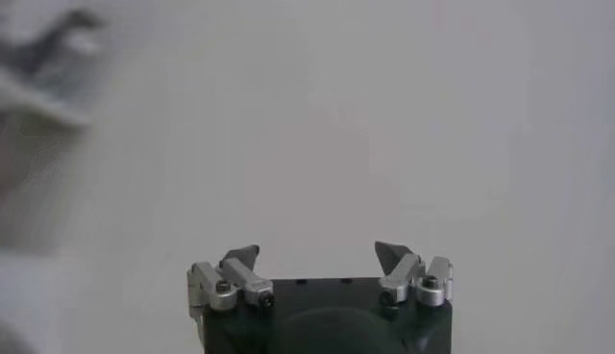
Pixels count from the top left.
> Could you estimate how far the spot at pixel 332,296 is from the camera? No need to be exact.
156 millimetres
> Could you estimate how far the spot at pixel 598,34 is from the camera? No need to be exact.
341 millimetres
> Could you estimate how far the spot at pixel 307,316 is from the camera? No need to be exact.
137 millimetres
> Could you estimate how far the spot at pixel 546,37 is from the camera? No need to be exact.
352 millimetres
> Could you estimate how far the spot at pixel 258,312 is from the camera? No need to be exact.
146 millimetres
